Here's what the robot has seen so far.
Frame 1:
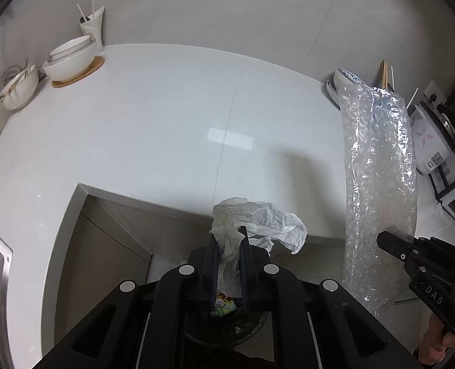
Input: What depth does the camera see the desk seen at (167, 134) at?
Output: ~11.5 in
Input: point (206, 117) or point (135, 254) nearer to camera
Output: Point (206, 117)
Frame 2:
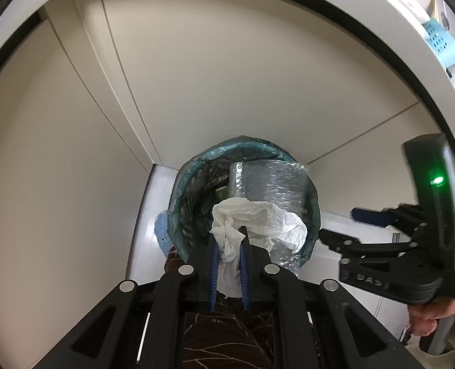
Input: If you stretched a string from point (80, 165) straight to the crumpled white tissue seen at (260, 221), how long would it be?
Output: ~12.3 in
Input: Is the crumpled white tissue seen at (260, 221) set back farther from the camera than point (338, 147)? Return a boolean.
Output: False
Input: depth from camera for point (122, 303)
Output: ~2.0 in
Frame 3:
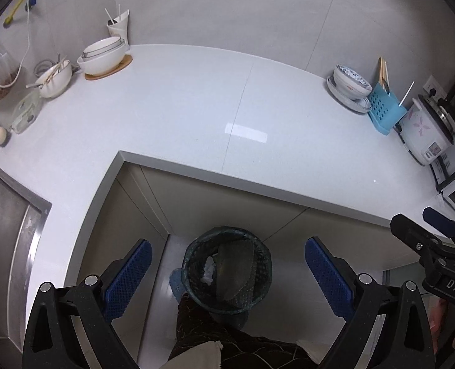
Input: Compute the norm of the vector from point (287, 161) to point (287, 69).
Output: ~17.0 in
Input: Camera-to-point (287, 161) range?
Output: ~14.1 in
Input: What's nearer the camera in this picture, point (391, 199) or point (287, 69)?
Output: Point (391, 199)
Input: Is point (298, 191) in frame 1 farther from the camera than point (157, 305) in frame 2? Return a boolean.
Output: True
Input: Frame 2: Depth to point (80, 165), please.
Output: ~10.2 in
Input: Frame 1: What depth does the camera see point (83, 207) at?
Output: ~10.1 in
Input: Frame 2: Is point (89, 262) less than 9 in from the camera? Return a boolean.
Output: False
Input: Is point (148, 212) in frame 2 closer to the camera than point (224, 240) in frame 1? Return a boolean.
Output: False
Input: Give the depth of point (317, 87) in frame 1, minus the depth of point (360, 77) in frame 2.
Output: 13.8 in
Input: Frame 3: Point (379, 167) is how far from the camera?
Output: ~15.8 in
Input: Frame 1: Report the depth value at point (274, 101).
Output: ~15.6 in
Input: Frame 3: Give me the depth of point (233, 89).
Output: ~17.8 in
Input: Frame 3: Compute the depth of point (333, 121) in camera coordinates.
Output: ~17.9 in
